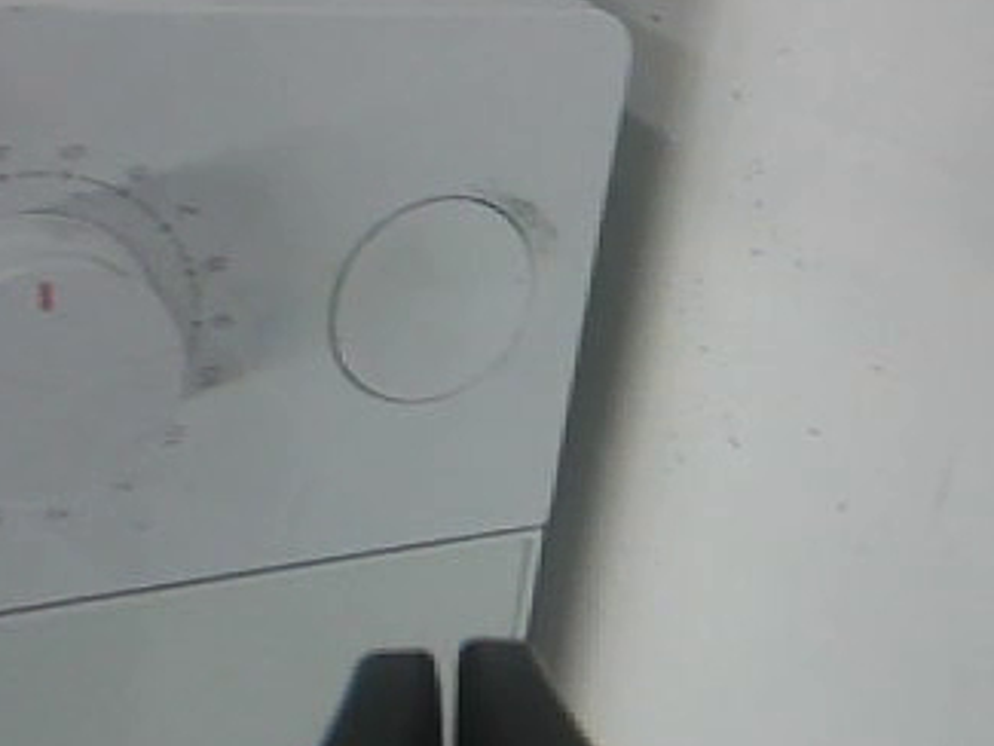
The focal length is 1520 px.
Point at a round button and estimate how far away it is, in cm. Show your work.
Location: (432, 298)
Endpoints: (351, 379), (509, 221)
Apparent size = √((509 − 351)² + (379 − 221)²) = 223 px
True size ≈ 3.5 cm
Distance from the camera = focal length × true size / apparent size = 1520 × 3.5 / 223 = 23.9 cm
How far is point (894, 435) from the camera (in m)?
0.214
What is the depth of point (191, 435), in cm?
23.2
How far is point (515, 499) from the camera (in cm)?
26.4
